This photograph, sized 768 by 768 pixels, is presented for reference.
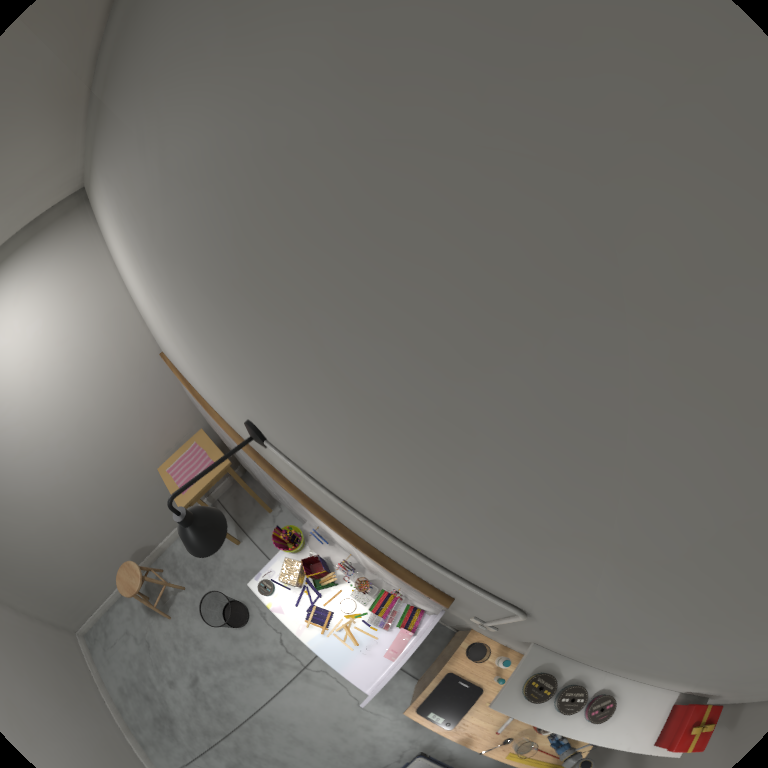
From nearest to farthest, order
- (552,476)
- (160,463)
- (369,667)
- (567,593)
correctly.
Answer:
(552,476)
(567,593)
(369,667)
(160,463)

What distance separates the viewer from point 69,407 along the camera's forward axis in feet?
3.817

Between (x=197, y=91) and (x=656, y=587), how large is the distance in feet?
1.606

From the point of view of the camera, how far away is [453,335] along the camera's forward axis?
13.8cm

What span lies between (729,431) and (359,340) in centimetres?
19.6

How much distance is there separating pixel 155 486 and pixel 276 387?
7.484ft

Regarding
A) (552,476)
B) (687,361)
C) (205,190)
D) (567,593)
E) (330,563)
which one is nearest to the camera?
(687,361)

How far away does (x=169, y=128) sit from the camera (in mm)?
159

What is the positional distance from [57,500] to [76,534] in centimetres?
34.5

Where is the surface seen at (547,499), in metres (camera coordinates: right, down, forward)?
(0.101, 0.071, 0.166)

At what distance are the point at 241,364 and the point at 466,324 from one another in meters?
0.364

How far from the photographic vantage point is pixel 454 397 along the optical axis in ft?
0.540

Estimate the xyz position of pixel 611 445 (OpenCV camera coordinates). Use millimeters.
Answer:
(102, 28, 112)

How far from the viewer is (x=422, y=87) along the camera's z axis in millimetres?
70

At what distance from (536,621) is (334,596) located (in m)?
1.045

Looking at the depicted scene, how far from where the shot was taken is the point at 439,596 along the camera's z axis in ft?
1.976

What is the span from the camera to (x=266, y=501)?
2.306m

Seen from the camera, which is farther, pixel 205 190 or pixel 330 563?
pixel 330 563

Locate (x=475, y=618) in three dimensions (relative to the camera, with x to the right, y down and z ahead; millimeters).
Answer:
(243, 624, 643)

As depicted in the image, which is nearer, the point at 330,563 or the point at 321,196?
the point at 321,196

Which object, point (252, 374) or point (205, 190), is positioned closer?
point (205, 190)

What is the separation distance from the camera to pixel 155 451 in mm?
1760

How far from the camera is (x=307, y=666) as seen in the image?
4.482ft
